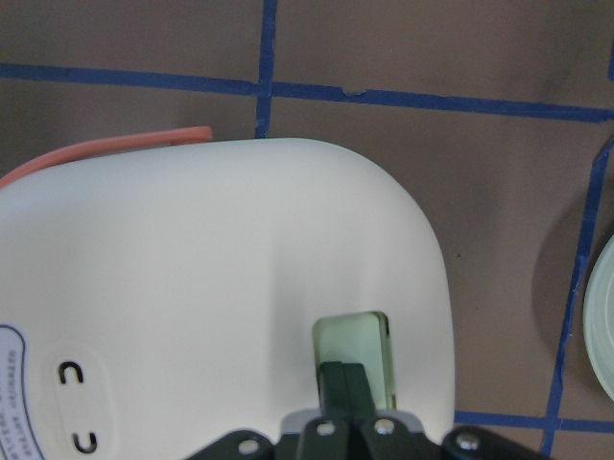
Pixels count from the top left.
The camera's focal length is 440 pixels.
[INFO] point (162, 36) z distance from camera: 304 millimetres
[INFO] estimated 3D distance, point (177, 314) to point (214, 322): 12 millimetres
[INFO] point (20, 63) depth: 308 millimetres
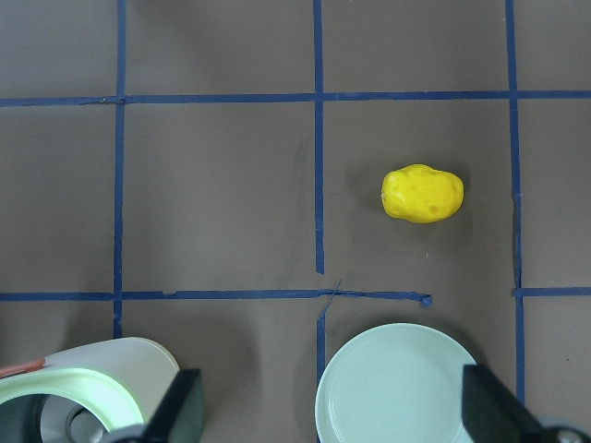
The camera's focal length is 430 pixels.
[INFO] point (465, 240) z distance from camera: 508 millimetres
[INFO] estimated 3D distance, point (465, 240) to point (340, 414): 251 millimetres
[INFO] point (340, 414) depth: 490 millimetres
